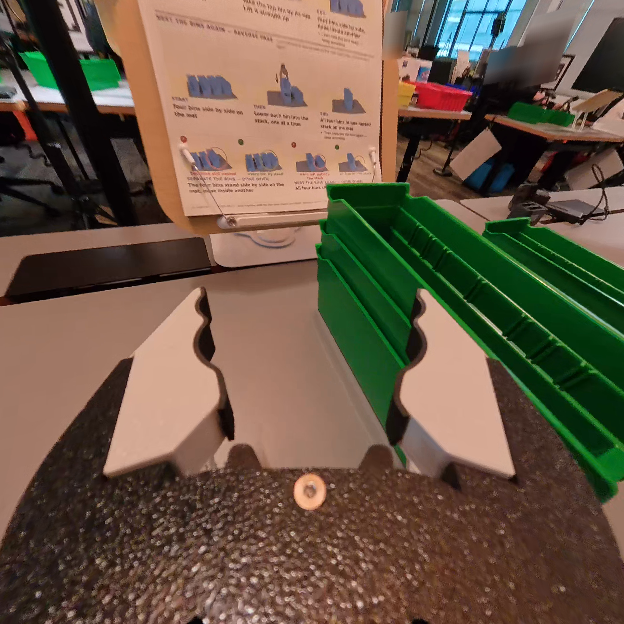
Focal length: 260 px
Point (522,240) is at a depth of 18.1 inches.
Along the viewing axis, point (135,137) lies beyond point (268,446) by 41.3 inches.
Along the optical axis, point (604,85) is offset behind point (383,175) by 164.7 inches.
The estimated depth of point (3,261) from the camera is 15.1 inches.
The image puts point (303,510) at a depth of 1.9 inches.
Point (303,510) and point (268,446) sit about 8.8 inches from each other.
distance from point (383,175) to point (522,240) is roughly 10.9 inches
